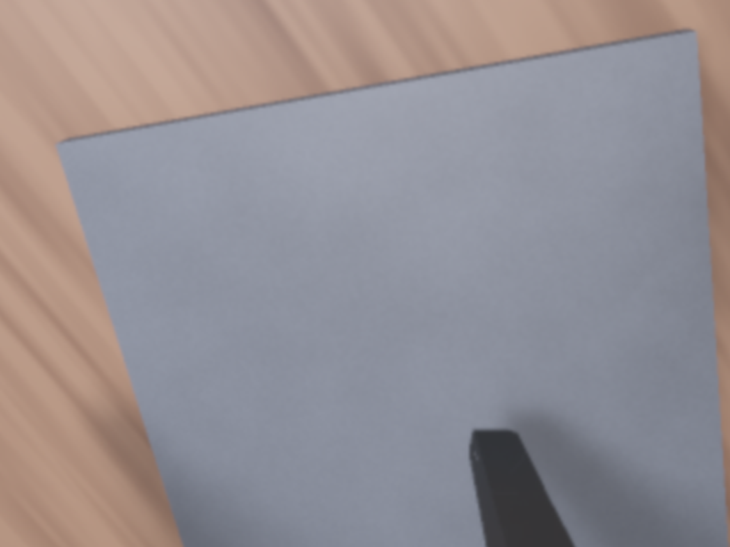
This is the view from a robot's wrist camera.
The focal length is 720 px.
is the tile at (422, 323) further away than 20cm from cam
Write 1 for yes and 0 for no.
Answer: 0
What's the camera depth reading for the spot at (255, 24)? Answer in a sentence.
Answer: As far as I can tell, the spot at (255, 24) is 10.9cm from the camera.
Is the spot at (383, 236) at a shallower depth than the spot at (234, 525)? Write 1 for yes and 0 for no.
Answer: 1
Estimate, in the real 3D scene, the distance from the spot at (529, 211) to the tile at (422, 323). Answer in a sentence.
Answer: Between the spot at (529, 211) and the tile at (422, 323), the distance is 2.6cm.
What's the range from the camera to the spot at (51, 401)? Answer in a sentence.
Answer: The spot at (51, 401) has a depth from the camera of 14.4cm.
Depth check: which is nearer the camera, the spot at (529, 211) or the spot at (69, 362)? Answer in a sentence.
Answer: Measured from the camera, the closer of the spot at (529, 211) and the spot at (69, 362) is the spot at (529, 211).
